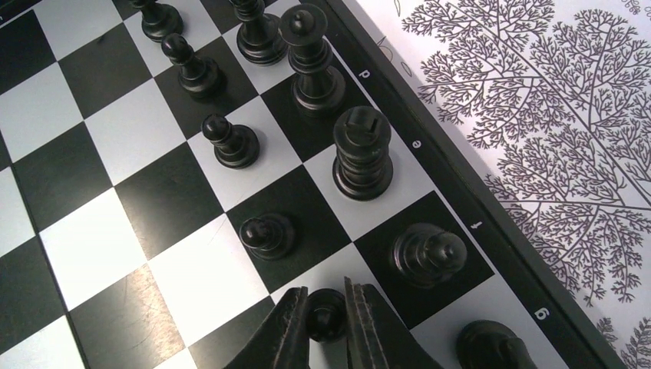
<question>What's the extra depth of the board near (92, 231) beyond the spot at pixel (382, 325)? Measure in cm. Roughly is fine. Reply in plain English.</question>
<answer>The board near (92, 231) sits deeper in the scene than the spot at pixel (382, 325), by 5cm.</answer>
<question>How far away does the black pawn near (325, 312) sit from the point where this was shot? Measure in cm. Roughly is fine. Reply in plain English.</question>
<answer>From the look of it, the black pawn near (325, 312) is 9cm from the camera.</answer>
<question>Is the spot at pixel (193, 191) nearer than 5.6cm to the camera or not?</question>
<answer>no</answer>
<question>Using depth, how far is the black pawn near (325, 312) from the board near (92, 231)? Measure in cm. Roughly is fine. Reply in plain English.</question>
<answer>The Euclidean distance from the black pawn near (325, 312) to the board near (92, 231) measures 9cm.</answer>
